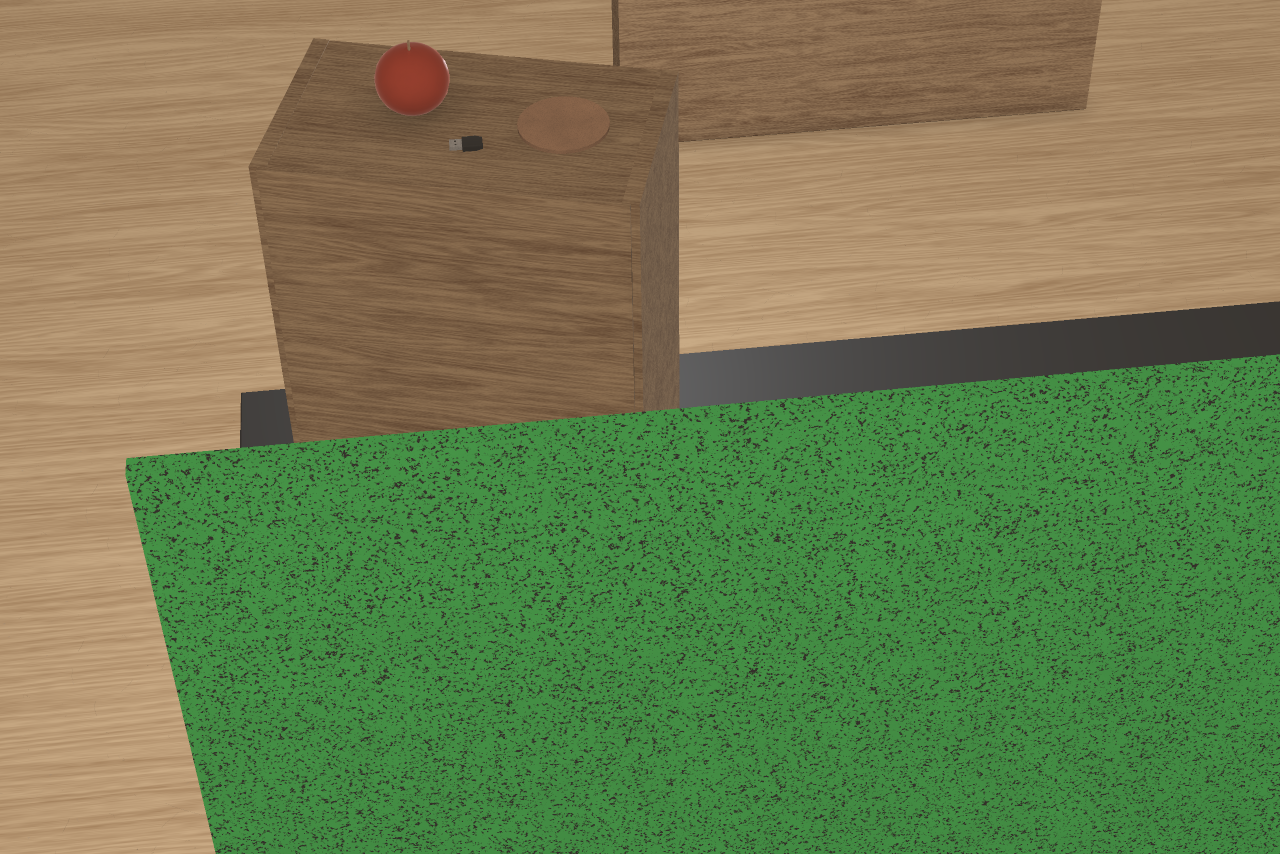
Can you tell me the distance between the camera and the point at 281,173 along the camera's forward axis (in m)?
2.097

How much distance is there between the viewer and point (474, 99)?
217.7cm

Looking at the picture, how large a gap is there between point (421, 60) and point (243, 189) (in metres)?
2.124

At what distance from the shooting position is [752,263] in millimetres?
3991

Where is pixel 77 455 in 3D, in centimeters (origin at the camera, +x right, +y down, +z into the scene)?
(-91.6, 4.6, 365.3)

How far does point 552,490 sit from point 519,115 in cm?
40.3

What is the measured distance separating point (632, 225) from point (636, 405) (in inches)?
8.87

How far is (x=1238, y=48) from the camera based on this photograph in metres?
4.464

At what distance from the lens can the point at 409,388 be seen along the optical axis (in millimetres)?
2258

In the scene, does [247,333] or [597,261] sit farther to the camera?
[247,333]

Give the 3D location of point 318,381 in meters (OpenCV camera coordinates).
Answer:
(-0.326, -0.046, 2.274)

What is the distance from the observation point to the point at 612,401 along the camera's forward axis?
2.220 metres

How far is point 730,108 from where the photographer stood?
13.834ft

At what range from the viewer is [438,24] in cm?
456.8

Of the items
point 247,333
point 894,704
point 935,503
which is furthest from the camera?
point 247,333

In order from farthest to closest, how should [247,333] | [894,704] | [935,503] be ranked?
[247,333]
[894,704]
[935,503]

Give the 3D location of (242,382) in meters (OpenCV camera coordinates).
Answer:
(-0.669, -0.075, 3.778)

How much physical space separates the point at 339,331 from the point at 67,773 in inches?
48.51

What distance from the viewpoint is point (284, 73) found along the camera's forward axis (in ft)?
14.590

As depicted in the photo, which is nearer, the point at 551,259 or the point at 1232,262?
the point at 551,259

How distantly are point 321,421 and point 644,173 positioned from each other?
46.3cm

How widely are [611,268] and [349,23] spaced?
8.605ft
